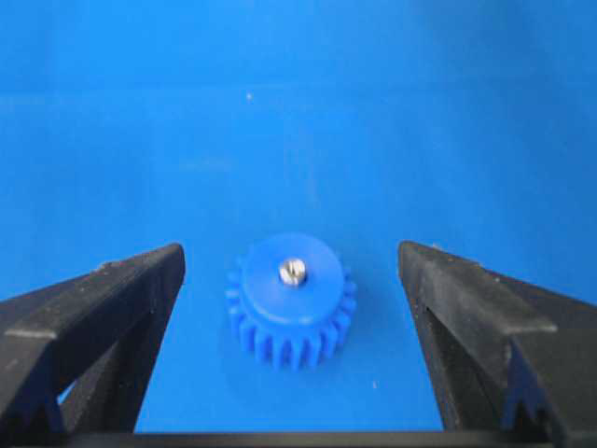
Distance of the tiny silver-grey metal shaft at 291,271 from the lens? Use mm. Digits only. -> 282
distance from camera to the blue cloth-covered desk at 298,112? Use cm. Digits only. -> 39.1
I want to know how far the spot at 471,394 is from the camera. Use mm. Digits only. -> 122
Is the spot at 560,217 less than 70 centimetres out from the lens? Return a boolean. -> true
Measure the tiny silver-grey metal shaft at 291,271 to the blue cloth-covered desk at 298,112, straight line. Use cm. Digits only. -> 14.4
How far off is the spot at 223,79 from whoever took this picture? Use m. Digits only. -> 0.402
